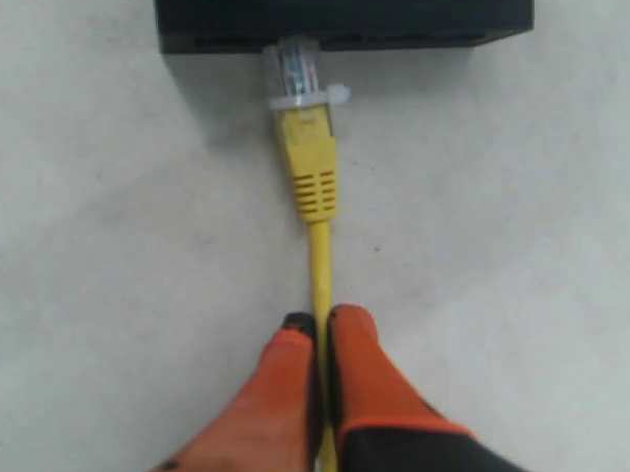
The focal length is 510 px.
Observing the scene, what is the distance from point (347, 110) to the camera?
0.133 meters

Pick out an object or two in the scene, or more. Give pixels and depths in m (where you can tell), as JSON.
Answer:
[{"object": "plug", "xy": [296, 70], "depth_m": 0.105}, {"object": "yellow cable", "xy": [320, 246]}]

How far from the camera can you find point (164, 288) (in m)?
0.127

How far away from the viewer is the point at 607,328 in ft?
0.560

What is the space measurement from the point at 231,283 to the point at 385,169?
5.1cm

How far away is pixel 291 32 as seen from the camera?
0.328 ft

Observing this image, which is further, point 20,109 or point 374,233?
point 374,233

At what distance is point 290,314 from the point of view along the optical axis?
0.114 meters

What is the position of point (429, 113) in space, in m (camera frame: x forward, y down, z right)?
(0.140, -0.034, 0.032)

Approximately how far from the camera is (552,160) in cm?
15.4

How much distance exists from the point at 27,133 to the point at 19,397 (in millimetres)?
61

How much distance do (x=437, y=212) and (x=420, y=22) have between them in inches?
2.23

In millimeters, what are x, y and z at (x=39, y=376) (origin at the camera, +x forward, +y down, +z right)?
(122, 32, -64)

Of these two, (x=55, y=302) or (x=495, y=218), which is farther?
(x=495, y=218)

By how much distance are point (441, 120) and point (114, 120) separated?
0.085m

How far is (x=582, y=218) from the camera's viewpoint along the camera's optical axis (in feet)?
0.528

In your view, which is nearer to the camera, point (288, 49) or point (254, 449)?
point (254, 449)

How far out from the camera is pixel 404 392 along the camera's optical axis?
83 mm
